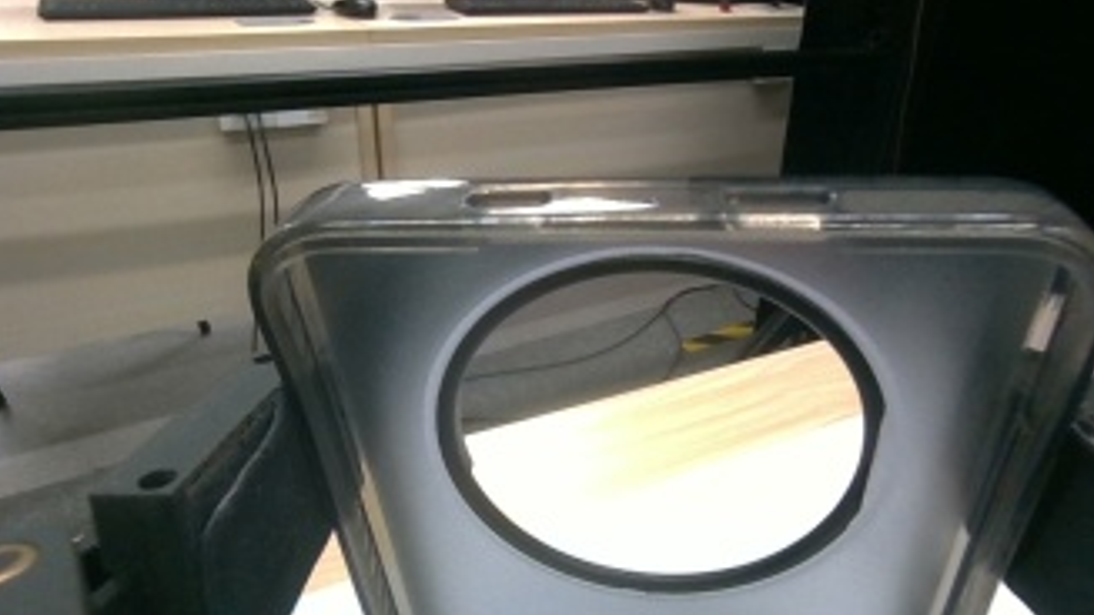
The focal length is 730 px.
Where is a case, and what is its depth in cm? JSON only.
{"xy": [945, 275], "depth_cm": 6.5}
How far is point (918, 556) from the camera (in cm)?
8.1
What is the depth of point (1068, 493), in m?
0.073
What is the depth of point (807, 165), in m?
1.439
